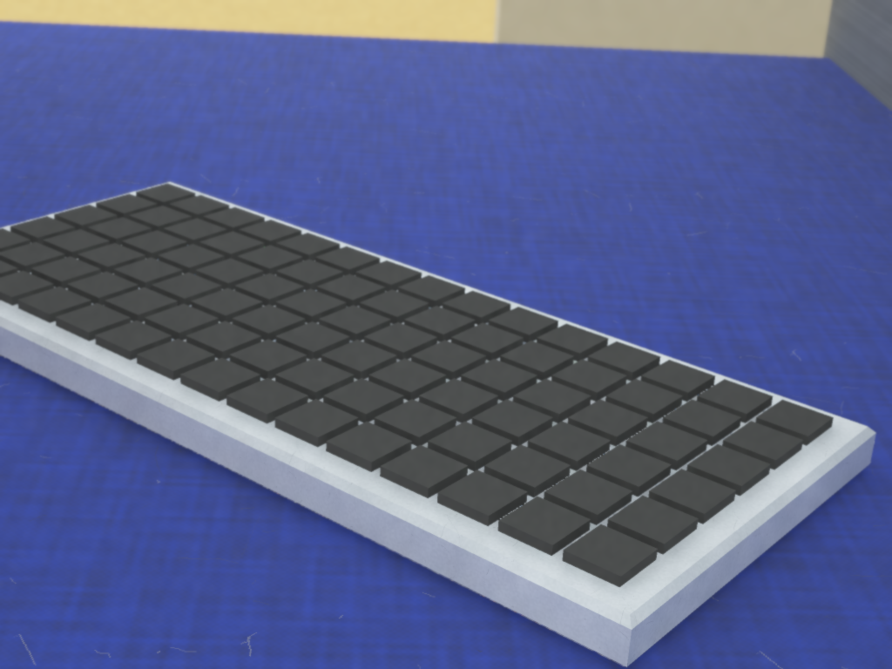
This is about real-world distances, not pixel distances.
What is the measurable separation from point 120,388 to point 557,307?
6.66 inches

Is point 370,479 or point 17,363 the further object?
point 17,363

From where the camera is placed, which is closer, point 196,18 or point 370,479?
point 370,479

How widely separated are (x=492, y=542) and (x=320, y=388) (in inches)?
3.40

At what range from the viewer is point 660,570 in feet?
1.111

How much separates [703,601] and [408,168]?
1.143 feet

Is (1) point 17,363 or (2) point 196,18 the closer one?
(1) point 17,363

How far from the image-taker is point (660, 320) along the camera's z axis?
1.679 ft

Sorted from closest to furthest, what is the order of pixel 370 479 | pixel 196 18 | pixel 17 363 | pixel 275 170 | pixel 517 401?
pixel 370 479 → pixel 517 401 → pixel 17 363 → pixel 275 170 → pixel 196 18

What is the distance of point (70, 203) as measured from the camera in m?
0.591

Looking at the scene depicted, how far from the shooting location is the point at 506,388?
1.366ft

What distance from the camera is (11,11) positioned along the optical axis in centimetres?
417.9

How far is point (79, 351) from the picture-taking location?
431mm

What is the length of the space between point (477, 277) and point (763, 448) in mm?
174

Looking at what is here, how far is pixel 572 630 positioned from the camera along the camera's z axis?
13.04 inches

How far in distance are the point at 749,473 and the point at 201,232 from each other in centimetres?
23.1

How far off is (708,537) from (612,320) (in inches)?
6.50

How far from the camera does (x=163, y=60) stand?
817 mm

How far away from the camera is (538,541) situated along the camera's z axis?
0.343m

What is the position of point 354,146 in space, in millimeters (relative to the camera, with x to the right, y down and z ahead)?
(-43, -89, 684)

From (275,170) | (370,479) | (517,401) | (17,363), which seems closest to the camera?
(370,479)

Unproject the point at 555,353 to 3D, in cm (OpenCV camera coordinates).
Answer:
(3.3, 0.6, 44.0)

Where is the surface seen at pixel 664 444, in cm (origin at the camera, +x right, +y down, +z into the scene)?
(5.9, 3.0, 39.0)
